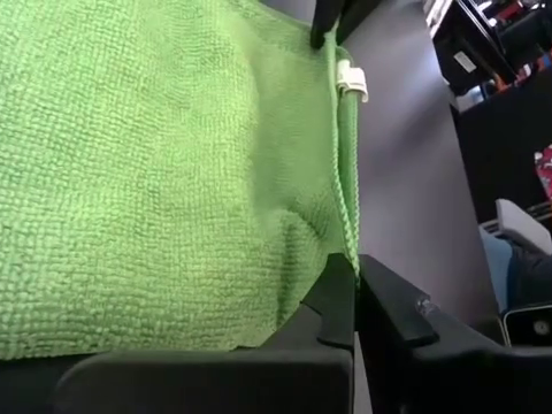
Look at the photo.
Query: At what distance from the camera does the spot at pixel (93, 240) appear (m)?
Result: 0.103
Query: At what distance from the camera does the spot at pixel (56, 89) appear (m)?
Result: 0.114
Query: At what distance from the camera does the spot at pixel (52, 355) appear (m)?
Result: 0.093
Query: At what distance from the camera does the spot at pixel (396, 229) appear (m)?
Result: 0.201
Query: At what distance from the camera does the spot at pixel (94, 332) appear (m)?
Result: 0.095
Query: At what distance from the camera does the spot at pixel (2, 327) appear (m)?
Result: 0.087
